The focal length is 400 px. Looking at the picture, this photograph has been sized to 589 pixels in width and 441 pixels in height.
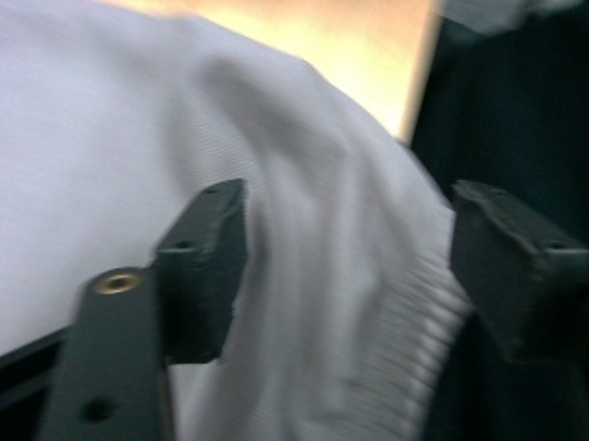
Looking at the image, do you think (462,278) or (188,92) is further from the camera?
(188,92)

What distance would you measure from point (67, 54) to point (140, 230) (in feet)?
0.244

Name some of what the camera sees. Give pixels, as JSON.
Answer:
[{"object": "ribbed cuff", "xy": [420, 322]}]

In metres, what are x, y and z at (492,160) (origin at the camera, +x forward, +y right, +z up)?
(0.164, 0.084, 0.025)

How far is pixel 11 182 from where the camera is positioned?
0.454ft

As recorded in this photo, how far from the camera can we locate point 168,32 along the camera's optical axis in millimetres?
156

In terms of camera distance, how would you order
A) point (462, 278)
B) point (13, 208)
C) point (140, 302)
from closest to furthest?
1. point (140, 302)
2. point (462, 278)
3. point (13, 208)

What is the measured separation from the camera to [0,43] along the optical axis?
150 millimetres

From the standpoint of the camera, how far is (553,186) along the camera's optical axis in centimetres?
15.9

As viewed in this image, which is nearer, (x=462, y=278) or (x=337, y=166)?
(x=462, y=278)

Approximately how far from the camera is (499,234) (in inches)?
3.14

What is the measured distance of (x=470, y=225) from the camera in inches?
3.61

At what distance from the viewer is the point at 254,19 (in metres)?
0.163

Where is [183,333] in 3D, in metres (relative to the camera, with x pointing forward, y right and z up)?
(0.076, -0.021, -0.021)

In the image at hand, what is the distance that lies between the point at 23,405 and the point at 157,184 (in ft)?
0.297

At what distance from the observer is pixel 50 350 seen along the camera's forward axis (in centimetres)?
6.9

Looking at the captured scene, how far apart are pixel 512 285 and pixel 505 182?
3.95 inches
